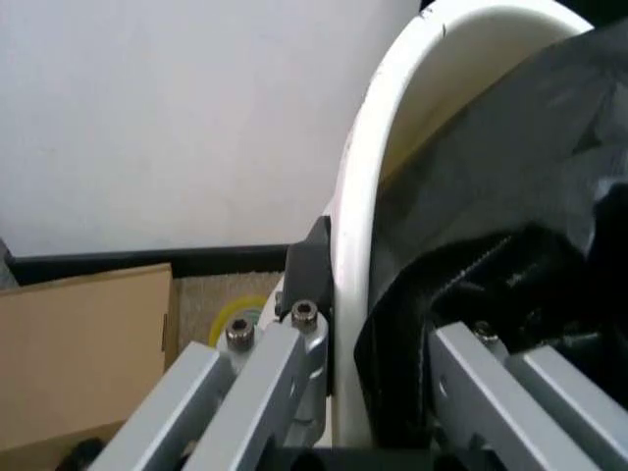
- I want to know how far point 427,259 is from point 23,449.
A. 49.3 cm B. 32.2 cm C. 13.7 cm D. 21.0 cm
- A
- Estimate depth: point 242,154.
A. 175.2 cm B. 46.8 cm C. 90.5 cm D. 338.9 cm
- B
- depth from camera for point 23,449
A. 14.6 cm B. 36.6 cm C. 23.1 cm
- B
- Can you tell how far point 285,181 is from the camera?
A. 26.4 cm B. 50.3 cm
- B
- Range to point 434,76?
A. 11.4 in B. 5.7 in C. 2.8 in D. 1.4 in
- B
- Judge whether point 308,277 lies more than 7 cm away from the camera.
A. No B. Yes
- B
